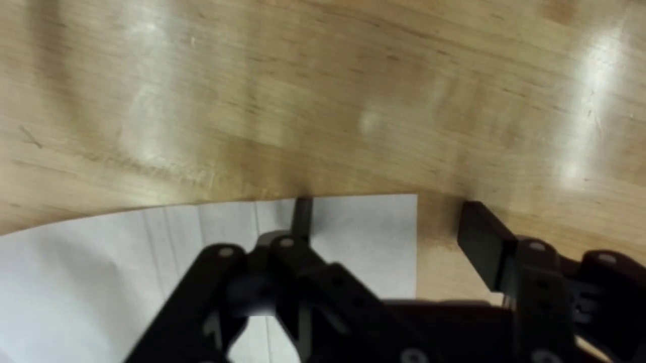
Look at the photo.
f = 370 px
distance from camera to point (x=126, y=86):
15 centimetres
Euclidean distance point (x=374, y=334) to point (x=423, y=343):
1 centimetre
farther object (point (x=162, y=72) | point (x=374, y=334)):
point (x=162, y=72)
